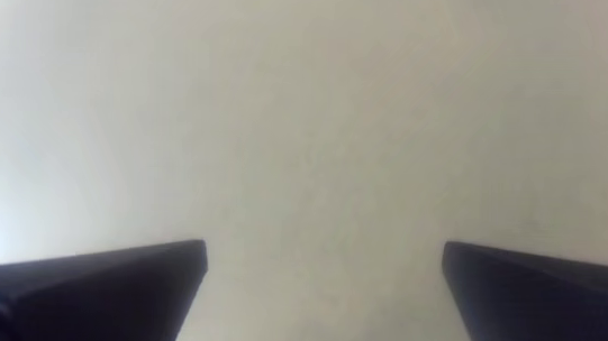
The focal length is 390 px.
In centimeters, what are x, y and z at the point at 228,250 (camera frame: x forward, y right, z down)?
(28.0, -5.6, 6.0)

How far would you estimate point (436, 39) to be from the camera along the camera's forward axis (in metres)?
0.296

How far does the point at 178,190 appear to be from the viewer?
0.968ft

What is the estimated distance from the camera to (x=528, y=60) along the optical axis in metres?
0.283

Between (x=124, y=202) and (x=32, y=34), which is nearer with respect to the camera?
(x=124, y=202)

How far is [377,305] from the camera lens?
0.260 metres

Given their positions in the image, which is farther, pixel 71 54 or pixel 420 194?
pixel 71 54

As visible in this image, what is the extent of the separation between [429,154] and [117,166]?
25.6cm

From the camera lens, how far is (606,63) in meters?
0.272

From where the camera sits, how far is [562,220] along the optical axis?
0.253 meters

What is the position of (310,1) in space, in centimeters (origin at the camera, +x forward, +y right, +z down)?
(31.7, 0.5, -14.8)

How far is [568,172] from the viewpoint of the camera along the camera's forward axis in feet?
0.851

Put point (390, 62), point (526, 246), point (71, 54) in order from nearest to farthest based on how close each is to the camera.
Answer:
1. point (526, 246)
2. point (390, 62)
3. point (71, 54)

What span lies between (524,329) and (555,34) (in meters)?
0.327

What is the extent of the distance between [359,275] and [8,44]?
0.477m

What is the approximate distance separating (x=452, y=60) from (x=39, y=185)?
39.5 centimetres

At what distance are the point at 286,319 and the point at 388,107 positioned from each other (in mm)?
176

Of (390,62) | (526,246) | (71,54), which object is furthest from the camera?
(71,54)

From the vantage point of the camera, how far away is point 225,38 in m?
0.319

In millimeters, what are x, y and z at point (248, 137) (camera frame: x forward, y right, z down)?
(297, -43, -25)

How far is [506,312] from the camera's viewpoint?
73 mm

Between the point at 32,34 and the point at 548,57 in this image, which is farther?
the point at 32,34

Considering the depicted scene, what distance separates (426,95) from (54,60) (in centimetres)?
37.4
